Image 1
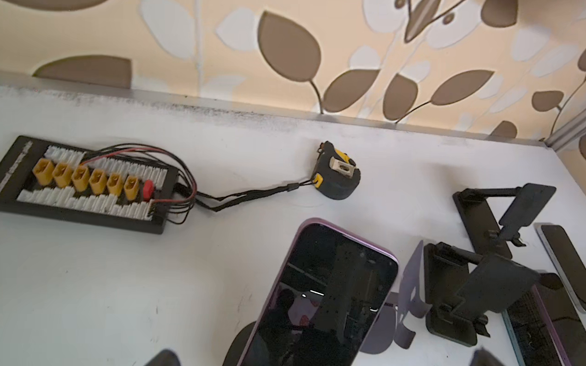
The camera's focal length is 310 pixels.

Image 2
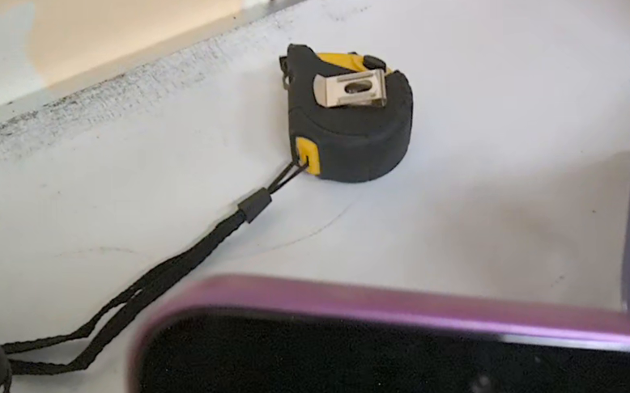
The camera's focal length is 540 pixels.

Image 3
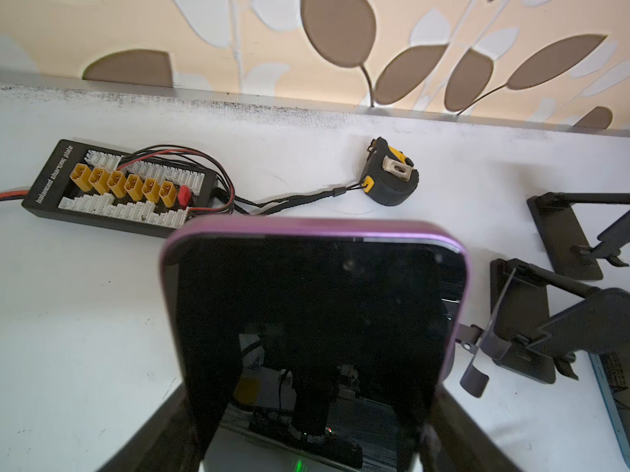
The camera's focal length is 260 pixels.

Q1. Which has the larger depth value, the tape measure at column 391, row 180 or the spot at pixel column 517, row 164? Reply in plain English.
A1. For the tape measure at column 391, row 180 versus the spot at pixel column 517, row 164, the deeper object is the spot at pixel column 517, row 164.

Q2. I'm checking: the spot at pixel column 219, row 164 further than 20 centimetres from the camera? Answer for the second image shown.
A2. yes

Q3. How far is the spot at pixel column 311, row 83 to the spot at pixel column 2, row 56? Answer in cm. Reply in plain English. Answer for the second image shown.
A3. Measured point to point, the spot at pixel column 311, row 83 and the spot at pixel column 2, row 56 are 18.0 centimetres apart.

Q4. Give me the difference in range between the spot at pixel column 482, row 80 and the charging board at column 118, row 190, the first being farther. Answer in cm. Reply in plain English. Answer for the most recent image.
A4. The camera's distance to the spot at pixel column 482, row 80 is greater than its distance to the charging board at column 118, row 190 by 17.1 centimetres.

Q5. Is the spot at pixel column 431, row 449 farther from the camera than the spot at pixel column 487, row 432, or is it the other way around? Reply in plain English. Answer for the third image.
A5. For the spot at pixel column 431, row 449 versus the spot at pixel column 487, row 432, the deeper object is the spot at pixel column 487, row 432.

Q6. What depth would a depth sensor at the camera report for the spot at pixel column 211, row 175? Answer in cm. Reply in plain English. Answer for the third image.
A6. Measured from the camera, the spot at pixel column 211, row 175 is 25.6 centimetres away.

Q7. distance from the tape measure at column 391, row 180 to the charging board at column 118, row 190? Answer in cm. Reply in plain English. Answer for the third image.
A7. The distance separating the tape measure at column 391, row 180 and the charging board at column 118, row 190 is roughly 26.4 centimetres.

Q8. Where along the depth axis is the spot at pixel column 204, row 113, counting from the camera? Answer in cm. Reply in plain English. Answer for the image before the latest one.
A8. The range from the camera to the spot at pixel column 204, row 113 is 32.0 centimetres.

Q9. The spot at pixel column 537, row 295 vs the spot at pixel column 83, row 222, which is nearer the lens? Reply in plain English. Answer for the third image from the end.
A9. Of the spot at pixel column 537, row 295 and the spot at pixel column 83, row 222, the lower depth value goes to the spot at pixel column 83, row 222.

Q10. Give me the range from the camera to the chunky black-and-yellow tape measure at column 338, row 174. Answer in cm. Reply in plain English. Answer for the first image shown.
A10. Seen from the camera, the chunky black-and-yellow tape measure at column 338, row 174 lies at a depth of 39.7 centimetres.

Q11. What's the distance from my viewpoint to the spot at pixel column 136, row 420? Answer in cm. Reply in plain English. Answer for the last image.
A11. Relative to the camera, the spot at pixel column 136, row 420 sits at a depth of 19.0 centimetres.

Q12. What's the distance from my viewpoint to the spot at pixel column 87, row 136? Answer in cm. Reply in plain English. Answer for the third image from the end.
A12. The distance between the lens and the spot at pixel column 87, row 136 is 35.9 centimetres.

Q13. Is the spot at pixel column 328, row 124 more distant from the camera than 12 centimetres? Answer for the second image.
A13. yes

